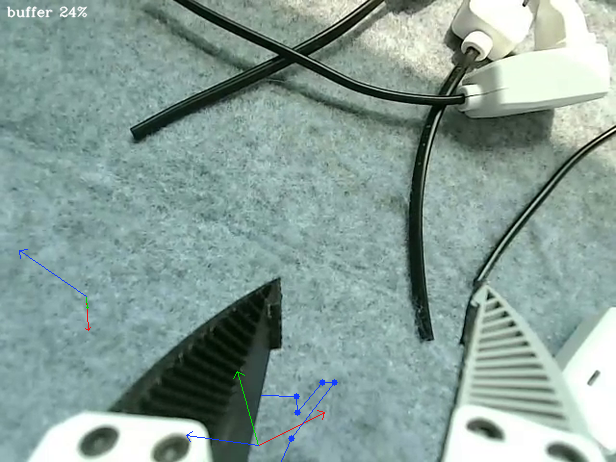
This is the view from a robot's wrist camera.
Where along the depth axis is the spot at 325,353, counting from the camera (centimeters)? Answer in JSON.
{"value_cm": 15.8}
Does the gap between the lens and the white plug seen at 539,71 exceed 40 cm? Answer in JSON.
{"value": false}
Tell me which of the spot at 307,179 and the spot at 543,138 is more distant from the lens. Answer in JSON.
{"value": "spot at 543,138"}
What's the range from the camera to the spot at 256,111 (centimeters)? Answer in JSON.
{"value_cm": 17.0}
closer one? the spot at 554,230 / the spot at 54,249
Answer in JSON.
{"value": "spot at 54,249"}
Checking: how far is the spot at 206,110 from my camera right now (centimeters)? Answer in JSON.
{"value_cm": 16.6}
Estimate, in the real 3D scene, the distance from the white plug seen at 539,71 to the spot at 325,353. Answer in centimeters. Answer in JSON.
{"value_cm": 13.4}
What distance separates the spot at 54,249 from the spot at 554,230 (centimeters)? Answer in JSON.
{"value_cm": 19.6}
